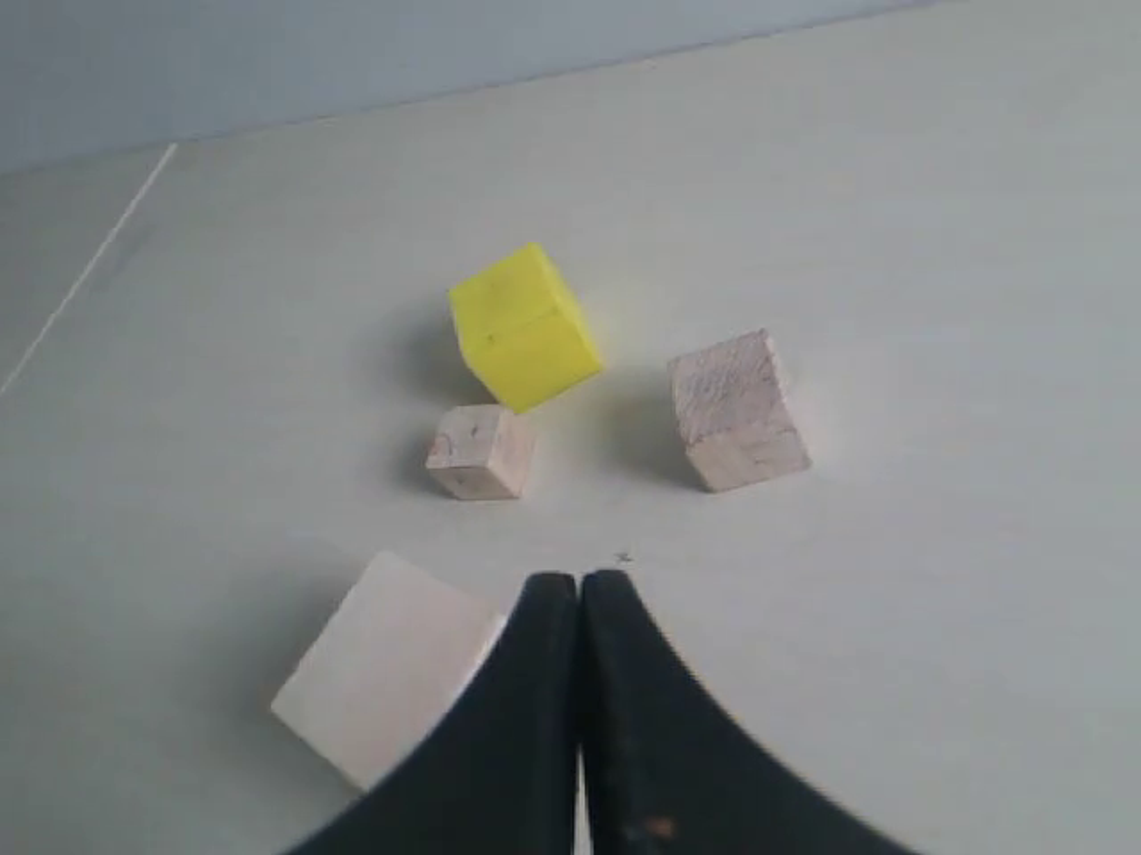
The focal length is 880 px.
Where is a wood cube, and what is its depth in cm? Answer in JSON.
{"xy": [742, 440], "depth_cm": 40.2}
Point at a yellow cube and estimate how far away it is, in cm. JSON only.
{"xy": [521, 325], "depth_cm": 47.2}
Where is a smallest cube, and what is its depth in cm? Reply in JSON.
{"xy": [485, 444], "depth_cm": 46.9}
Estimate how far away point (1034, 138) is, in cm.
47.1
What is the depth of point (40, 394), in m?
0.793
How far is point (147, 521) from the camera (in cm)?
62.4
